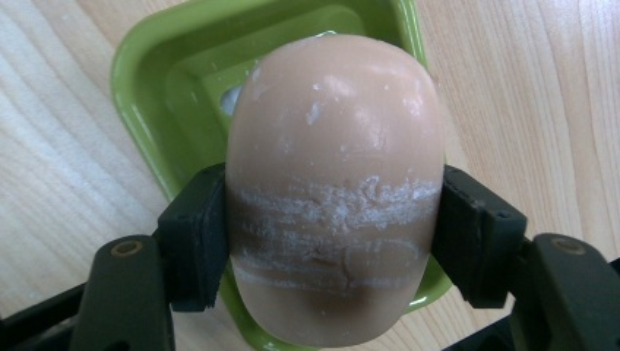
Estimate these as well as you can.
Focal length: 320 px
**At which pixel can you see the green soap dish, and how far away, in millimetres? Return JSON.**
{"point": [148, 81], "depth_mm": 93}

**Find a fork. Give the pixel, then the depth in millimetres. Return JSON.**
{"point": null, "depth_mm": null}

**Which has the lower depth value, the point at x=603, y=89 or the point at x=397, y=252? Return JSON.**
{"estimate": "point at x=397, y=252"}

